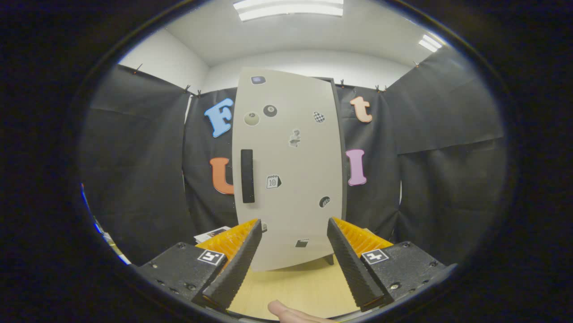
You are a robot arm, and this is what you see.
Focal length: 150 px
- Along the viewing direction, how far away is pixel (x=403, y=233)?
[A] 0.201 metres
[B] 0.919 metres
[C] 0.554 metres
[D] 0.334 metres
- [B]
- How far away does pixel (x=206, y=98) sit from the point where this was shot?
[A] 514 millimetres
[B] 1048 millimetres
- [B]
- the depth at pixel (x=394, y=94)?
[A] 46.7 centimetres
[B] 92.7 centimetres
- [B]
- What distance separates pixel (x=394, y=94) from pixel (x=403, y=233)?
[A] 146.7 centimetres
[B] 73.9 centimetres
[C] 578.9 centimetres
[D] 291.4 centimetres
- [A]
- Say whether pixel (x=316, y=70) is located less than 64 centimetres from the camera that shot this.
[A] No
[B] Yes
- [A]
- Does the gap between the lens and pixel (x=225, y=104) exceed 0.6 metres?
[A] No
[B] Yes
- [B]
